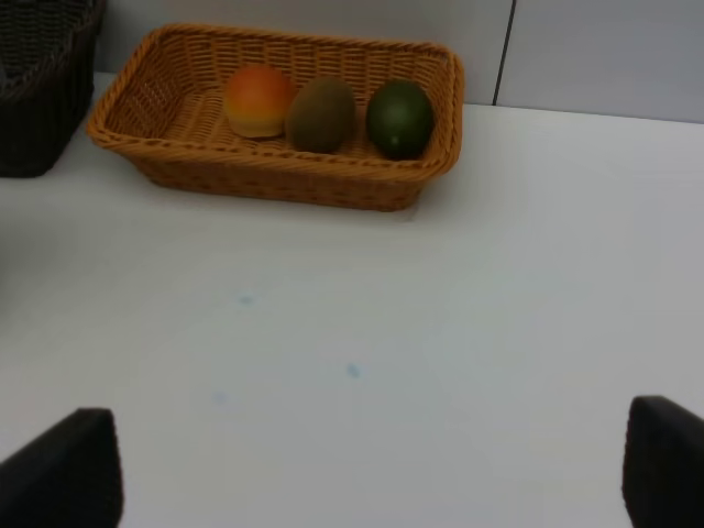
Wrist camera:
In the real world, the longest dimension of the light basket seen at (x=274, y=182) is about thirty centimetres.
From the look of it, the dark basket seen at (x=40, y=99) is fifty-five centimetres from the camera.
The camera is separated from the light basket seen at (x=274, y=182) by fifty-five centimetres.
